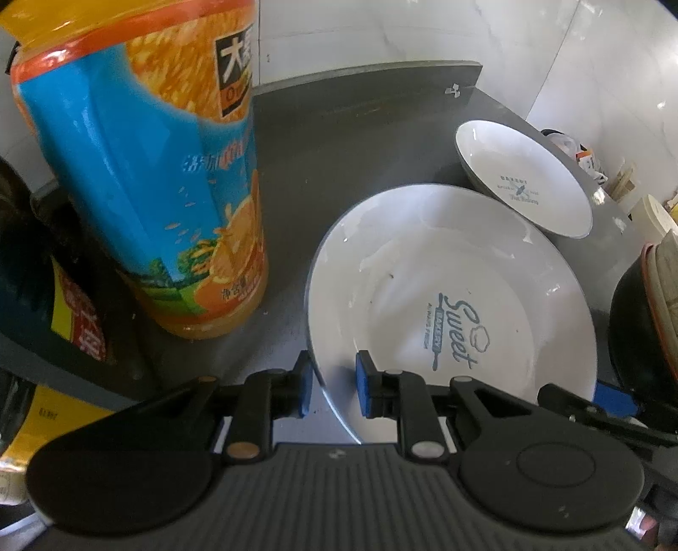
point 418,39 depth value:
30.5 cm
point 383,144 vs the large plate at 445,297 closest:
the large plate at 445,297
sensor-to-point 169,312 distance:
13.6 cm
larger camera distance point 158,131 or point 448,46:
point 448,46
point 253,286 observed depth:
16.2 cm
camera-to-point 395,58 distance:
31.5 cm
